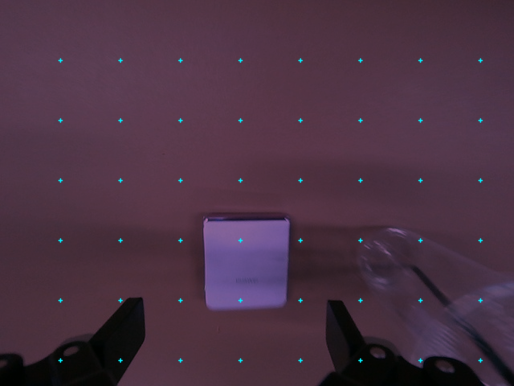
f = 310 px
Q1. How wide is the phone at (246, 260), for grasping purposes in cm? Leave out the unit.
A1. 7.5

